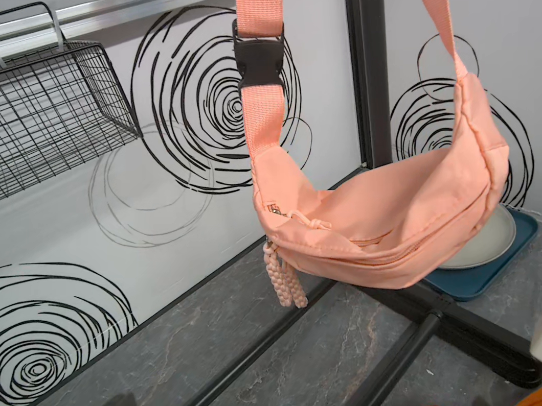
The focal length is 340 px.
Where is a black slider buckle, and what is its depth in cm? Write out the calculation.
Position in the image: (259, 54)
Opposite edges: (235, 54), (283, 50)
Span in the image = √((283 − 235)² + (54 − 50)²) = 48 px
Physical span ≈ 4.4 cm
Depth = focal length × physical span / span in the image = 340 × 4.4 / 48 = 31.2 cm
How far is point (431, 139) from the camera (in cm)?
73.7
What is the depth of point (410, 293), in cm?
46.8
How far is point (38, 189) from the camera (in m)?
0.469
